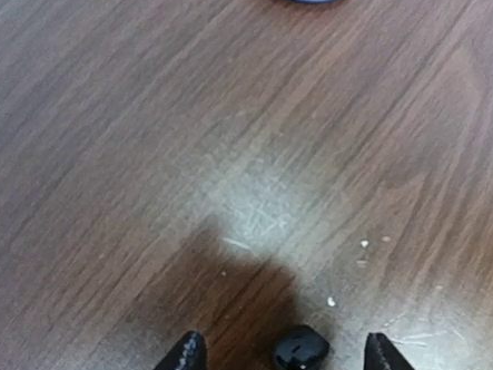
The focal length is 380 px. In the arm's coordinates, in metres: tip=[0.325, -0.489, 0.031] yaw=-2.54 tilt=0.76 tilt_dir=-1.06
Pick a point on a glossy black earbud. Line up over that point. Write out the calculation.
Glossy black earbud: pixel (302, 349)
Where the gripper would land: (281, 345)
Offset right in the picture ≈ 0.007 m
Offset up in the picture ≈ -0.001 m
Picture right, in the arm's axes = (cos(yaw), sin(yaw)) = (cos(-2.54), sin(-2.54)) = (-0.824, -0.566)
Picture up, in the arm's axes = (-sin(yaw), cos(yaw)) = (0.566, -0.824)
Move = offset right * picture right + offset up * picture up = 0.007 * (-0.824, -0.566) + (-0.001) * (0.566, -0.824) = (-0.006, -0.003) m
New position = tip + move = (0.325, -0.489) + (-0.006, -0.003) = (0.319, -0.492) m
Length of the move = sqrt((-0.006)^2 + (-0.003)^2) = 0.007 m
Lined up before the move (within 0.02 m)? 0.007 < 0.02, so yes
